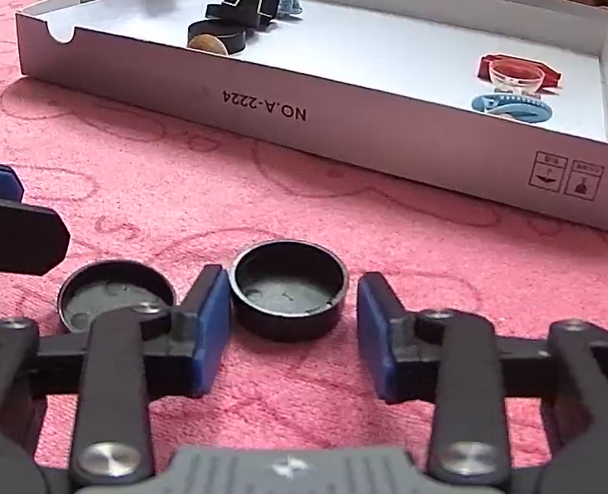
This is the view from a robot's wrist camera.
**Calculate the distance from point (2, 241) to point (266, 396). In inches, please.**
approx 3.0 inches

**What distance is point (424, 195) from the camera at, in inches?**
It's about 9.2 inches away.

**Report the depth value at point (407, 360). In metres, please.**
0.101 metres.

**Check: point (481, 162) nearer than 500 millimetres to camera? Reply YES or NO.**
YES

